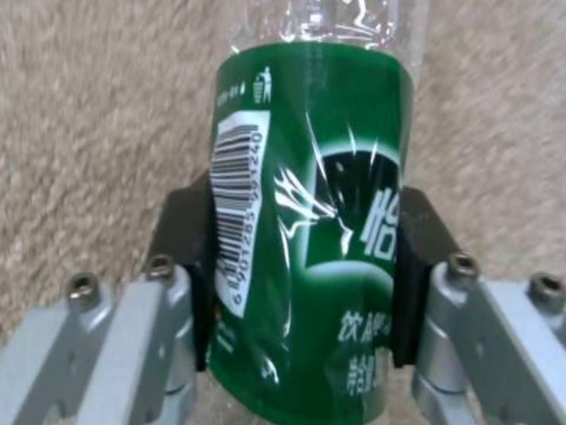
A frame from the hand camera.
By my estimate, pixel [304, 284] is 92 millimetres from the camera.
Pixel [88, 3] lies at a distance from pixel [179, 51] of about 36 millimetres.
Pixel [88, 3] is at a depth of 137 millimetres.
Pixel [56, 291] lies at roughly 127 millimetres from the camera.
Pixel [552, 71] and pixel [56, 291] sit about 250 millimetres from each other.
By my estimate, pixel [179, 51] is 147 millimetres from the camera.
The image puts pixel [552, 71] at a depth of 211 millimetres.
